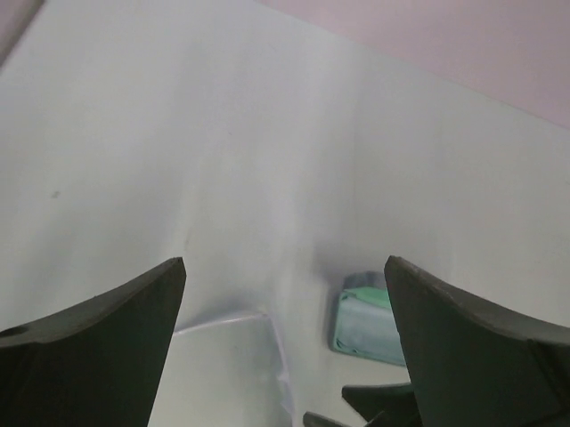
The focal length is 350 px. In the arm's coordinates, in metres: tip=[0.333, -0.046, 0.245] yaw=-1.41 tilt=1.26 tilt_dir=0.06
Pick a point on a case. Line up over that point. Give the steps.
Case: pixel (365, 325)
Going straight down, the gripper lands at: (221, 311)
Error right in the picture ≈ 0.164 m
Error up in the picture ≈ -0.011 m
Picture right, in the arm's axes = (cos(yaw), sin(yaw)) = (cos(-1.41), sin(-1.41)) = (0.160, -0.987)
Picture up, in the arm's axes = (-sin(yaw), cos(yaw)) = (0.987, 0.160)
Move = error right × picture right + error up × picture up = 0.164 × (0.160, -0.987) + (-0.011) × (0.987, 0.160) = (0.015, -0.164) m
Goal = tip + move = (0.333, -0.046) + (0.015, -0.164) = (0.348, -0.210) m
Length of the move = √(0.015² + (-0.164)²) = 0.165 m
Lined up before the move (within 0.02 m)? 0.165 ≥ 0.02, so no
